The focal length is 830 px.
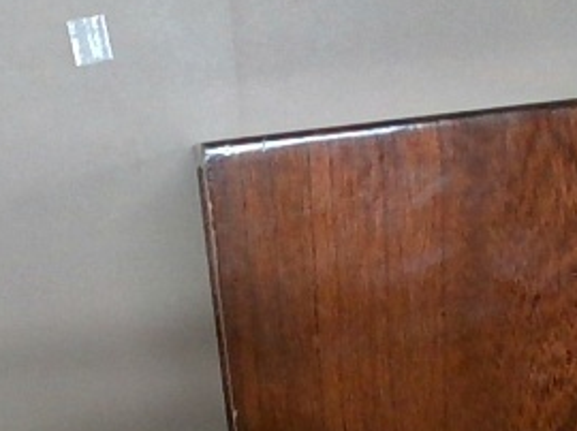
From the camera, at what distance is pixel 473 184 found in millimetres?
350

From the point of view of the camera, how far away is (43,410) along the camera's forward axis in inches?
21.13

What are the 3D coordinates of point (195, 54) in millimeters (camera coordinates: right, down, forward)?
(-61, -104, 534)

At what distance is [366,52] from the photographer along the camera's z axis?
549 mm

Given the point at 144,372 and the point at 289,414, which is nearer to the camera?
the point at 289,414

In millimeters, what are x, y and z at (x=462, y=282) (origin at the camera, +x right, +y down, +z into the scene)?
(71, 28, 353)

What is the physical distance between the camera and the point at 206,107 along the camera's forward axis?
537mm

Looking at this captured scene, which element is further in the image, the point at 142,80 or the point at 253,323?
the point at 142,80

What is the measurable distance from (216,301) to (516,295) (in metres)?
0.124

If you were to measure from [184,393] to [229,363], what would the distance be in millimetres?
221

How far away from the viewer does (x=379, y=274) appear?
34.7 centimetres

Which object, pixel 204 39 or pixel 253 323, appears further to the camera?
pixel 204 39

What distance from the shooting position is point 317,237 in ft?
1.122

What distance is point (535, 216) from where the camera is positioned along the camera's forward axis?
1.166ft

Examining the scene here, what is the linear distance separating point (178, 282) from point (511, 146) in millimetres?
262

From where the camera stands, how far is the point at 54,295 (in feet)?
1.746

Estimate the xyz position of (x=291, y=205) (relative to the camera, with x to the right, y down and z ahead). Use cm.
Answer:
(0.0, -0.4, 33.9)

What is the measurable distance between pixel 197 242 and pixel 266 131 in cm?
8.5

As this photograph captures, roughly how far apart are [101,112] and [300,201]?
0.769ft

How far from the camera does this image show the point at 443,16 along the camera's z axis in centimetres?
55.5

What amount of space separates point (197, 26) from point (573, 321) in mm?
297
